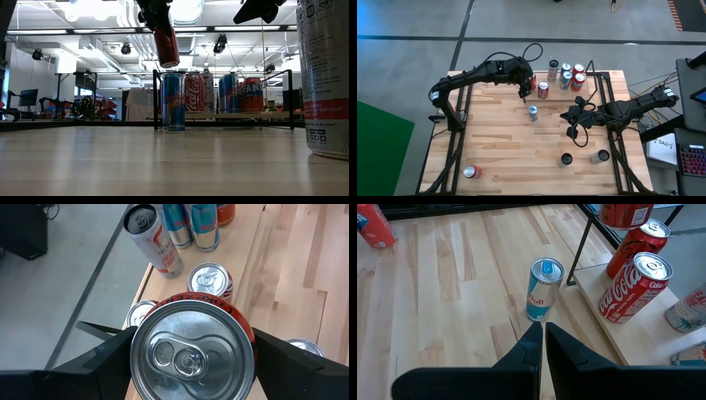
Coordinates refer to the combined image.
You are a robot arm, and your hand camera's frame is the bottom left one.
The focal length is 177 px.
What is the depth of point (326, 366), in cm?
6.0
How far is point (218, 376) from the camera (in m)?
0.07
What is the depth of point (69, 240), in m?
1.91
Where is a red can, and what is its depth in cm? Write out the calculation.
Pixel: (192, 348)
Edges: (131, 349), (252, 349)
Apparent size = 252 - 131 = 121 px
Real size ≈ 5.2 cm
Distance from the camera = focal length × real size / apparent size = 177 × 5.2 / 121 = 7.6 cm
